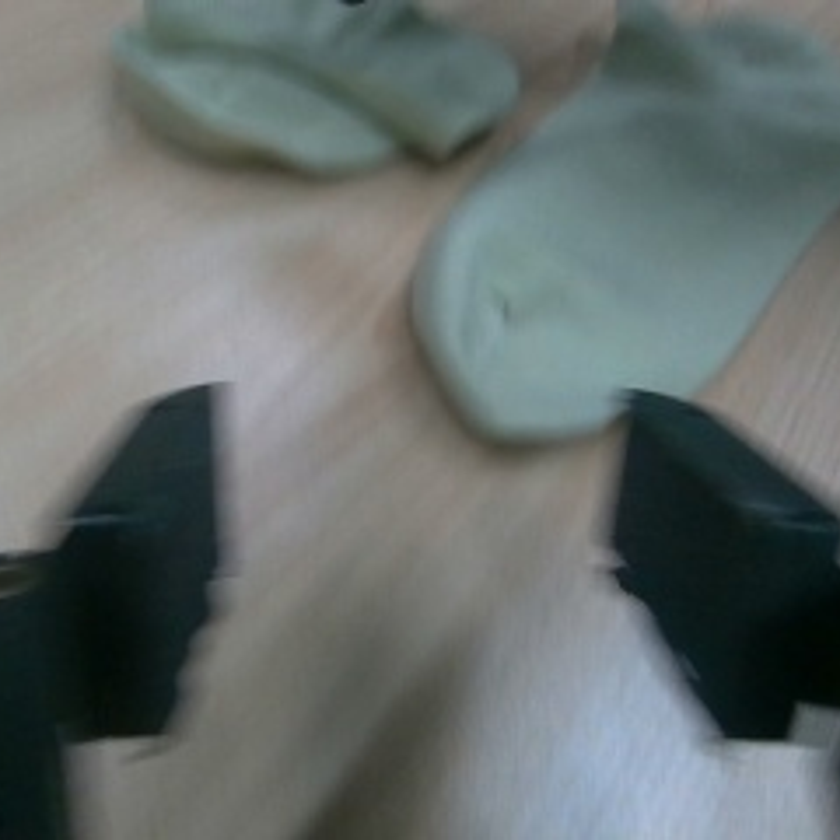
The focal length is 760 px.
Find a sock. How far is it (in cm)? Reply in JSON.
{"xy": [610, 253], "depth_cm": 17.9}
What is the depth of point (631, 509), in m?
0.090
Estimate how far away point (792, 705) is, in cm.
7.1
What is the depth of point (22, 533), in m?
0.130
